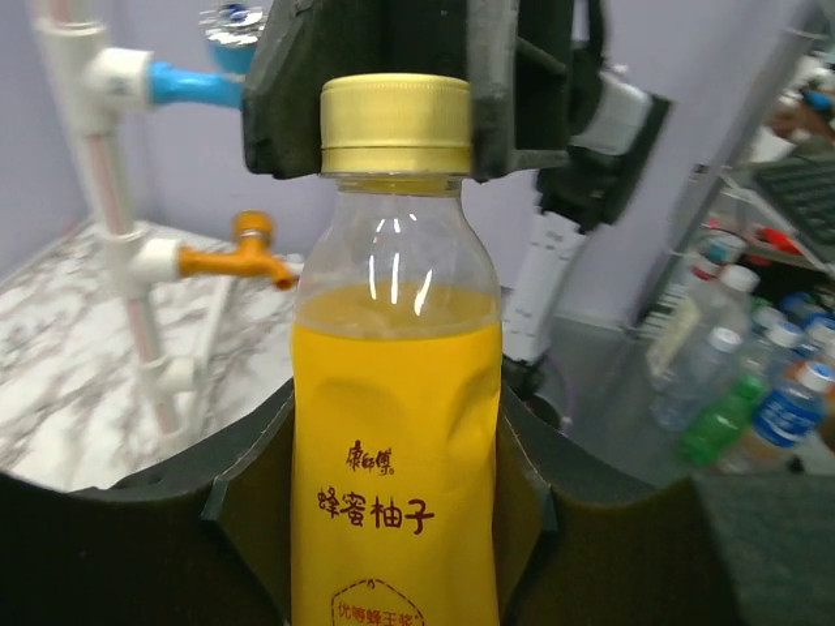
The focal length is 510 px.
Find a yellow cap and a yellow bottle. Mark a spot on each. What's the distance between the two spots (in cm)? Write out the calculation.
Yellow cap: at (386, 123), depth ≈ 8.6 cm
Yellow bottle: at (398, 331), depth ≈ 9.2 cm
Gap across the image ≈ 3.5 cm
Depth gap = 9.2 - 8.6 = 0.6 cm
Straight-line distance = √(gap across the image² + depth gap²) = √(3.5² + 0.6²) = 3.6 cm
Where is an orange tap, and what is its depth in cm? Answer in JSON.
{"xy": [251, 261], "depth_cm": 45.0}
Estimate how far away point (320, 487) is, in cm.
9.7
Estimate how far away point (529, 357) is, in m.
0.617
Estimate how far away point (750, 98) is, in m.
0.696
